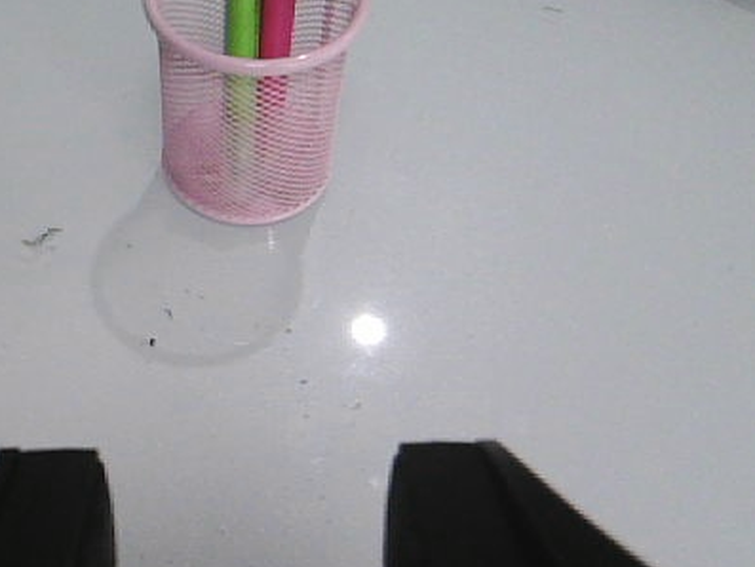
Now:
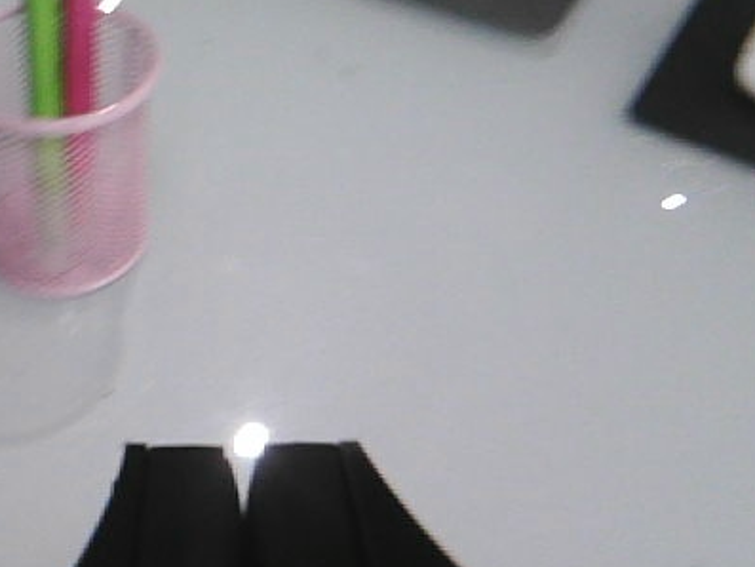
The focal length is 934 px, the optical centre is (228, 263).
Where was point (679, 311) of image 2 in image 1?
out of view
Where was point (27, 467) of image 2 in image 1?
[204, 390]
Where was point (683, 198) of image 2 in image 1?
out of view
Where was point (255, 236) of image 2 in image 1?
[439, 182]
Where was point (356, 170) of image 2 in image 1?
[550, 121]
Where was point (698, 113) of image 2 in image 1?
out of view
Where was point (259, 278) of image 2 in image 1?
[440, 227]
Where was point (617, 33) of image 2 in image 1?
out of view
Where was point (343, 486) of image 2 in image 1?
on the gripper
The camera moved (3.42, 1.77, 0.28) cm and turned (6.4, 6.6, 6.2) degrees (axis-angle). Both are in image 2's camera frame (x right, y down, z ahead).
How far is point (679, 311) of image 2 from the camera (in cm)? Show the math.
In image 1: out of view, so can't triangulate
Depth by eye ≈ 44.2 cm
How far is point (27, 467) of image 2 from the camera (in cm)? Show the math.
In image 1: (204, 390)
Lens distortion: small
Corrected for the turn = (204, 390) rotated by (-6.4, -6.6, -6.2) degrees = (114, 508)
Parallax in x = 114 − 27 = 87 px
Pixels from centre = 114 − 228 = -114 px
Depth = (focal length × move right − pixels from centre × move ahead) / parallax = (934 × 3.42 − (-114) × 0.28) / 87 = (3194.28 − (-31.92)) / 87 = 3226.2 / 87 = 37.1 cm
